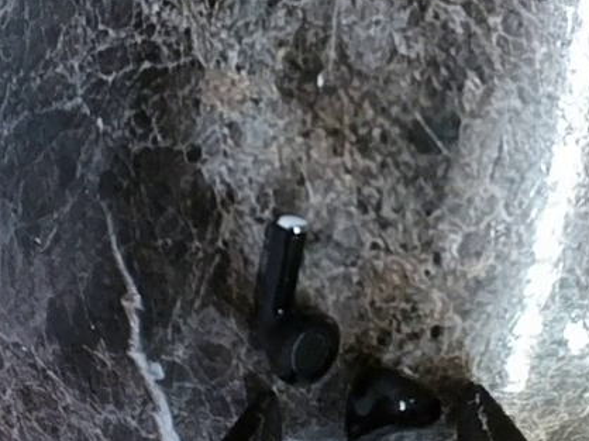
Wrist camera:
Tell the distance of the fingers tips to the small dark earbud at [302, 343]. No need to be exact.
2 cm
